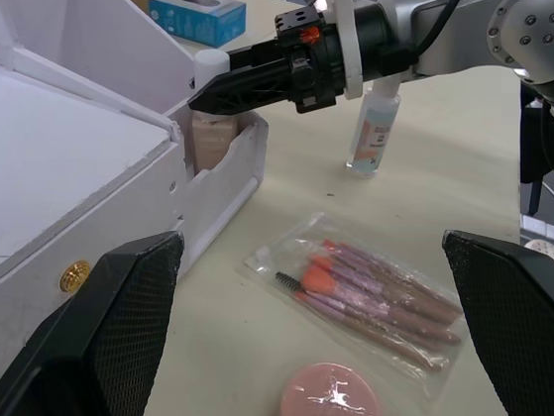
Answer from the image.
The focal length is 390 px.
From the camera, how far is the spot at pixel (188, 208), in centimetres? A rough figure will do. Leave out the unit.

26

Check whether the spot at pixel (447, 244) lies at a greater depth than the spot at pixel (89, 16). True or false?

False

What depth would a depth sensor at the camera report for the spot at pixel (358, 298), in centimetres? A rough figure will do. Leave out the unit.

28

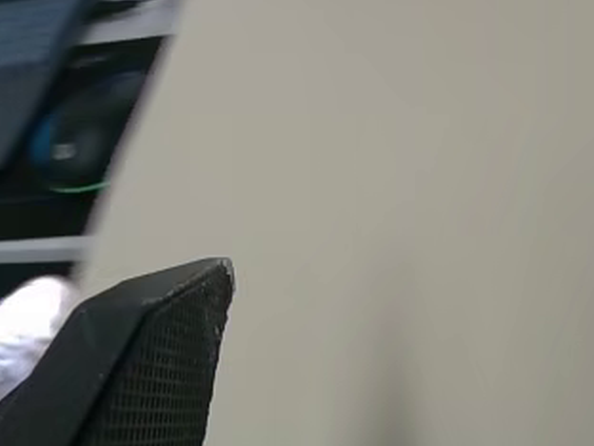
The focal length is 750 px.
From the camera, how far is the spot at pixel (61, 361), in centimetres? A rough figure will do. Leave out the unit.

7

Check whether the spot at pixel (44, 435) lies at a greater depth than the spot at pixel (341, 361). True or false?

False

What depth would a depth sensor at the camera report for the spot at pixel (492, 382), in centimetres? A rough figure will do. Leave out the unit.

16

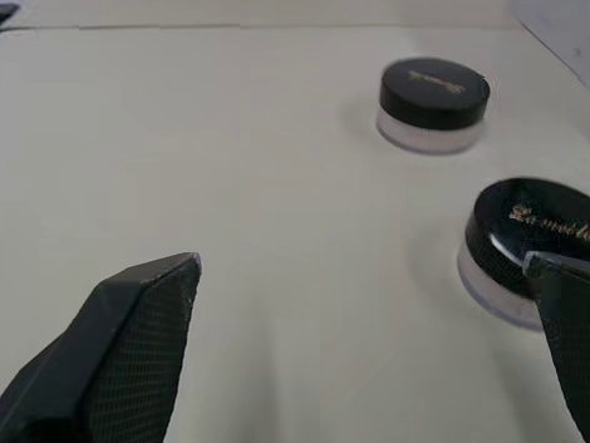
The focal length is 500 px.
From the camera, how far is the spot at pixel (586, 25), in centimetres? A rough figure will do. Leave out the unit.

28

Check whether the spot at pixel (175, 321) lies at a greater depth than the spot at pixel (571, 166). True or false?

False

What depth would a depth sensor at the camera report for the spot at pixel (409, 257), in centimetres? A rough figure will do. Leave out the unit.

18

